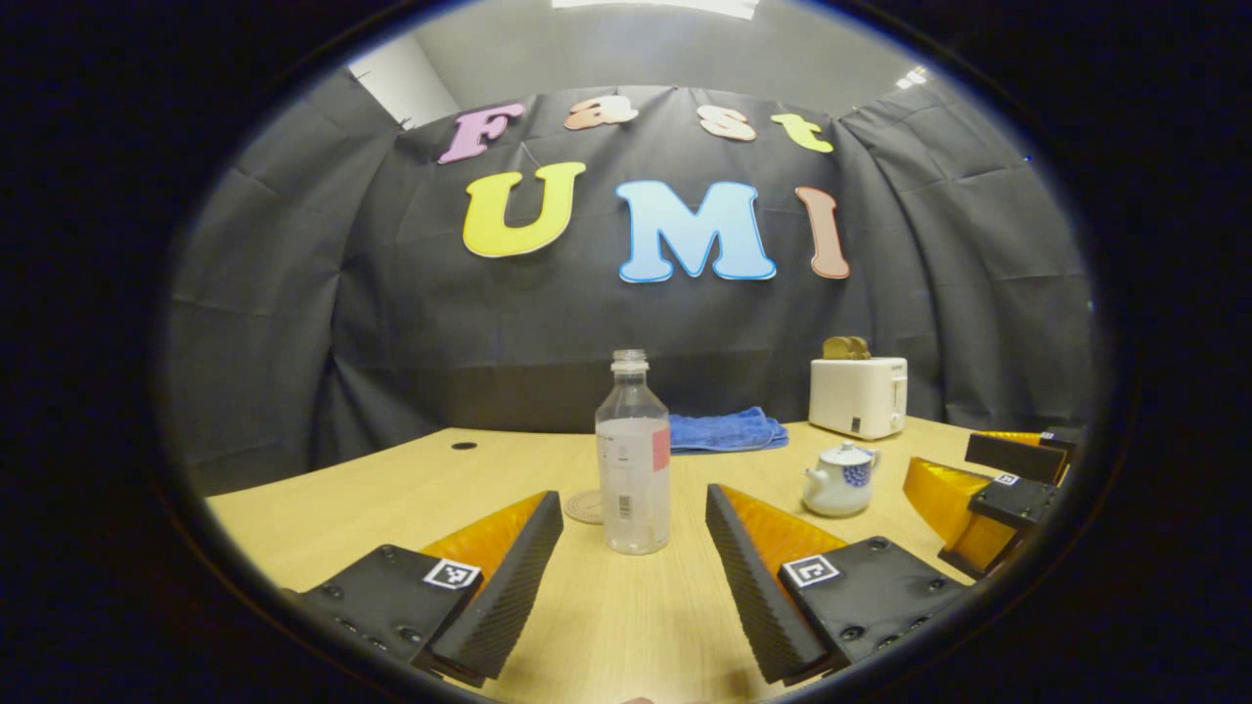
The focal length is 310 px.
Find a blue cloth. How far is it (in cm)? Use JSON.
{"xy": [740, 431], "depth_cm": 51.2}
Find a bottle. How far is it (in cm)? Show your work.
Position in the image: (632, 417)
Edge pixels: (598, 454), (669, 450)
Apparent size = √((669 − 598)² + (454 − 450)²) = 71 px
Physical size ≈ 5.2 cm
Depth = focal length × physical size / apparent size = 310 × 5.2 / 71 = 22.7 cm
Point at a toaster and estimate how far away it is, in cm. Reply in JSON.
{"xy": [858, 387], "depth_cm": 44.2}
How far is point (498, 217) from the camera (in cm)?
63.8
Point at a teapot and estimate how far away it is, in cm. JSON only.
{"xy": [836, 495], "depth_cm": 21.7}
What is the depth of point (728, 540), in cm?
10.0
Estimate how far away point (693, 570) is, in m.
0.18
